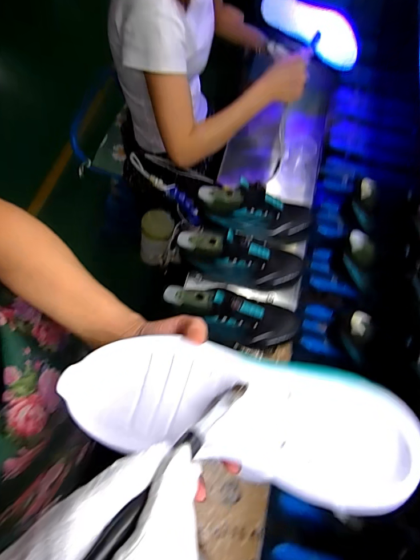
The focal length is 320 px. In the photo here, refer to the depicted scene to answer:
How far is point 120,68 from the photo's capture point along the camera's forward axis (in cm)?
68.8

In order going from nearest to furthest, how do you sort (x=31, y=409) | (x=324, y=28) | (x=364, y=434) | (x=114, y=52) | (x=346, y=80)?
(x=364, y=434), (x=31, y=409), (x=114, y=52), (x=324, y=28), (x=346, y=80)

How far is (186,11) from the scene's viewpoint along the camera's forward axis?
22.20 inches

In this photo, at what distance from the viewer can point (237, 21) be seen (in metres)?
0.807

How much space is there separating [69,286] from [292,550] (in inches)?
22.32

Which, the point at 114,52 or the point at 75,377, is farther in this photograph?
the point at 114,52

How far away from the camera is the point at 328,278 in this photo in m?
0.723

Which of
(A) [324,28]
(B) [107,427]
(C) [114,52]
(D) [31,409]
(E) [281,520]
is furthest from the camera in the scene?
(A) [324,28]

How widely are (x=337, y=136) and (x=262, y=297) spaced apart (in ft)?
1.707

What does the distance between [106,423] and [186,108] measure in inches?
22.53

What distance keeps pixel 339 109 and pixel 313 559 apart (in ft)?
3.300

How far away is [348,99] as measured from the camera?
2.931 feet

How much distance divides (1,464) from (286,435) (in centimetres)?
25.2

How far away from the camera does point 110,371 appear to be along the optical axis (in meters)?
0.297

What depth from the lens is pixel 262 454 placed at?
25.6 cm

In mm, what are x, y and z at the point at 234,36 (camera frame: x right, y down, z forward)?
(65, -663, 850)

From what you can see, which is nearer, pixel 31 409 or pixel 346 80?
pixel 31 409

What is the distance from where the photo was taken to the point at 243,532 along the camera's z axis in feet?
1.741

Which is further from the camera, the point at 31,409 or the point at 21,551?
the point at 31,409

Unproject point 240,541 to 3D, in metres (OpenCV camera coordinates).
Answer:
(0.047, 0.410, 0.526)

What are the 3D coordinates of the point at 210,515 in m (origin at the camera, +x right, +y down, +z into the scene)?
(0.000, 0.378, 0.535)

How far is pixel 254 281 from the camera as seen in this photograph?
64.6 cm

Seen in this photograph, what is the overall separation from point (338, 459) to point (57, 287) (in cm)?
30.0
